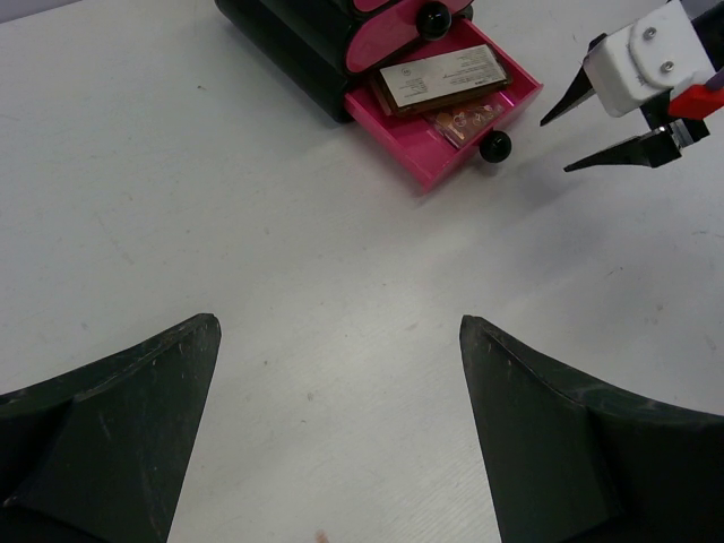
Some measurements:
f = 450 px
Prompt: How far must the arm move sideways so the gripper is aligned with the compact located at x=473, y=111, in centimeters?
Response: 12.6 to the right

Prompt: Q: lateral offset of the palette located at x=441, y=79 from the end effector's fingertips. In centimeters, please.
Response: 8.8 to the right

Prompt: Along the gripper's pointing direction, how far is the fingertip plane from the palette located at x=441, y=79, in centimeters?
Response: 33.4

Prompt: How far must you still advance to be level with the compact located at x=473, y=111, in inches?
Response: 13.3

